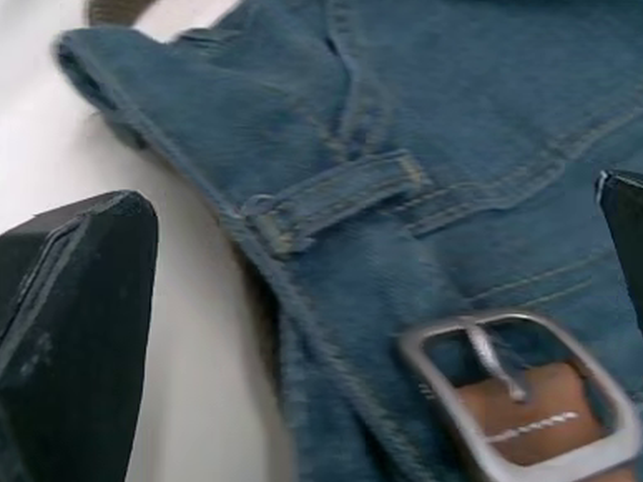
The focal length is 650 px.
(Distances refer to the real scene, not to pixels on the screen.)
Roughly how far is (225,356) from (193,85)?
8.0 centimetres

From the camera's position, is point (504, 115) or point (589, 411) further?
point (504, 115)

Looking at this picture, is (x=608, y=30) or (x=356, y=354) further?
(x=608, y=30)

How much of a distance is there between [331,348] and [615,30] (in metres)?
0.163

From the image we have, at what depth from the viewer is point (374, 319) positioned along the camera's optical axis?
0.159 m

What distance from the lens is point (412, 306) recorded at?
16.3cm

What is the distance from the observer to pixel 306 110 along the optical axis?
20.3 cm

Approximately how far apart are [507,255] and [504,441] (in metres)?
0.059

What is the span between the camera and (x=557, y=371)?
144 mm

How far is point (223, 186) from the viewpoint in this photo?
17.0cm

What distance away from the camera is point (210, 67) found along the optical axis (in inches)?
7.97

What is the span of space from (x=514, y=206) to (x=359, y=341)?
6.6 centimetres

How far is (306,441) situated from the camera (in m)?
0.141

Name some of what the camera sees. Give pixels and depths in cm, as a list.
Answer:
- buckle [519, 403]: 13.8 cm

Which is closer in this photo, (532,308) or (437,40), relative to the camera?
(532,308)

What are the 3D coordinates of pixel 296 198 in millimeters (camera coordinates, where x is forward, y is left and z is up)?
(175, 7, 11)

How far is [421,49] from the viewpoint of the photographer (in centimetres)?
23.6

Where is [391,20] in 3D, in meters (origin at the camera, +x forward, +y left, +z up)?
(0.245, -0.027, 0.084)
